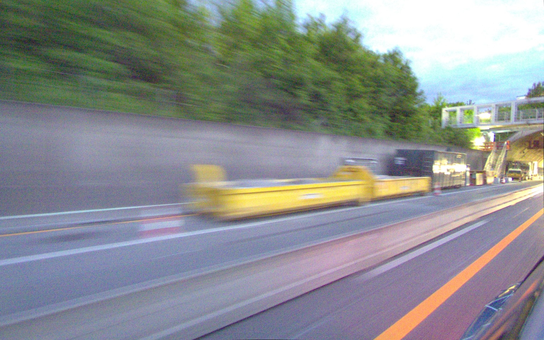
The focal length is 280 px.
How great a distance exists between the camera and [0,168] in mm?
7047

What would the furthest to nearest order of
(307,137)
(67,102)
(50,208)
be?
1. (307,137)
2. (67,102)
3. (50,208)

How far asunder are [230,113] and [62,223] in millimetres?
8037

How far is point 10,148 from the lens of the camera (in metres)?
7.19

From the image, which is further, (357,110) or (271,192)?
(357,110)

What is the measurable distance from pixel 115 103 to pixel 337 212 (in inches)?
350

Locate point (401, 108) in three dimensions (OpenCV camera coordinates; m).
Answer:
(11.68, -4.87, 24.65)

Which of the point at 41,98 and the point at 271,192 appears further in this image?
the point at 41,98

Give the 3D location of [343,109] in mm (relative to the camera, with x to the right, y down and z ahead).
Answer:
(5635, -4151, 21193)

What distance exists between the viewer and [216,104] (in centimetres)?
1166

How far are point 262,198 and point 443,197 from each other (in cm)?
1139

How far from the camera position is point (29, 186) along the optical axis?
289 inches

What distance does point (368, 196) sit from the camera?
10.7 metres

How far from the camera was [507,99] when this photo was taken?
32527mm

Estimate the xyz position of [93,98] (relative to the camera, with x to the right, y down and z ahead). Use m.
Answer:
(-6.18, -2.34, 9.97)

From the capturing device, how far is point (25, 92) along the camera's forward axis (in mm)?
8748

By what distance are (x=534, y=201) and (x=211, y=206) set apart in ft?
48.8

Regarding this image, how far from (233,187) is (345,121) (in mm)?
15661

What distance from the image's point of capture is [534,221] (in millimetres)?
7944

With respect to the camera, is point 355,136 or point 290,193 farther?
point 355,136

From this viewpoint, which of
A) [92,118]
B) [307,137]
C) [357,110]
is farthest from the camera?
[357,110]

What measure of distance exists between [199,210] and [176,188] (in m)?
2.01

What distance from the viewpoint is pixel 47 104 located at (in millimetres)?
8849
